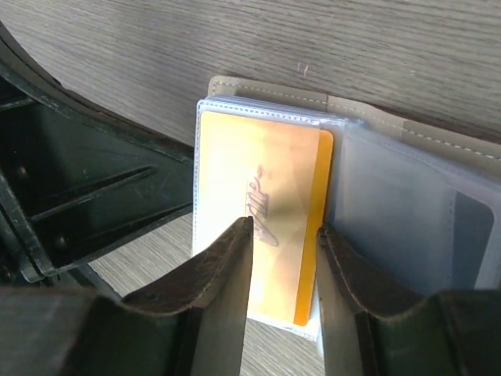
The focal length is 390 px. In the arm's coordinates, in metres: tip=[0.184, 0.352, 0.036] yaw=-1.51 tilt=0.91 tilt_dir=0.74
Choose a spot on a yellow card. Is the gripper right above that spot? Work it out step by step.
Yellow card: at (263, 169)
Going straight down, the gripper lands at: (283, 229)
Offset right in the image: about -0.008 m
Offset up in the image: about 0.023 m
Image right, in the arm's axes = (cos(yaw), sin(yaw)) = (cos(-1.51), sin(-1.51)) = (0.061, -0.998)
Image up, in the arm's axes = (-sin(yaw), cos(yaw)) = (0.998, 0.061)
Move = offset right * image right + offset up * image up = -0.008 * (0.061, -0.998) + 0.023 * (0.998, 0.061) = (0.022, 0.009) m
Target = tip + move = (0.184, 0.352) + (0.022, 0.009) = (0.206, 0.361) m
Length of the move = sqrt(0.022^2 + 0.009^2) = 0.024 m
Lined up (within 0.02 m)? 0.024 >= 0.02, so no
